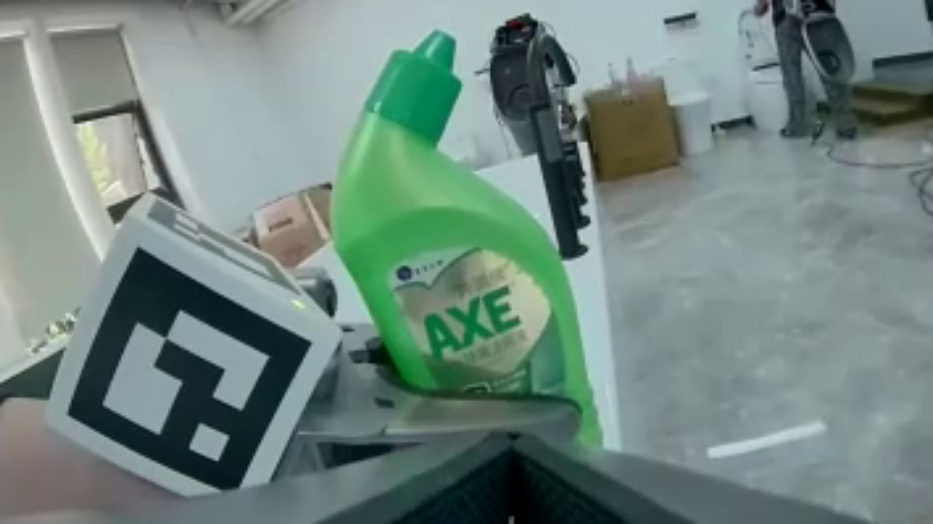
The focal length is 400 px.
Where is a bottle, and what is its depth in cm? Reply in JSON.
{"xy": [462, 283], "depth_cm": 14.2}
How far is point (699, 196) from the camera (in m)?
2.001
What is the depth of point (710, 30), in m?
2.843
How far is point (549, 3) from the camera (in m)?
2.998
